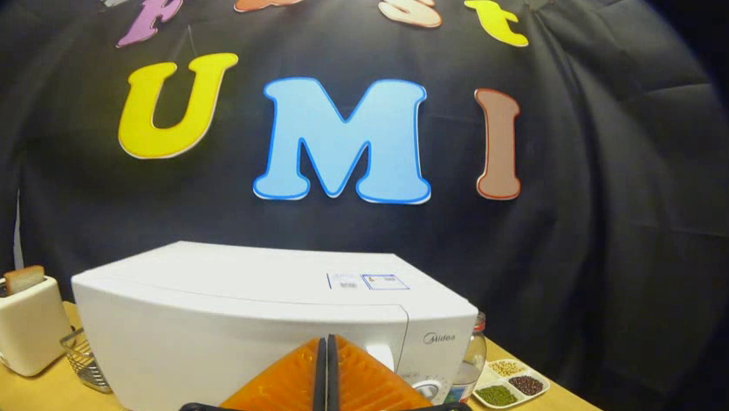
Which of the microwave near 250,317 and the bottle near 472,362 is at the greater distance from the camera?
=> bottle
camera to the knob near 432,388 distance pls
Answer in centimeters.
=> 21.2
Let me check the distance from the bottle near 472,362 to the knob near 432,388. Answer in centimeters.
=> 6.8
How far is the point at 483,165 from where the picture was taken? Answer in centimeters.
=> 58.3
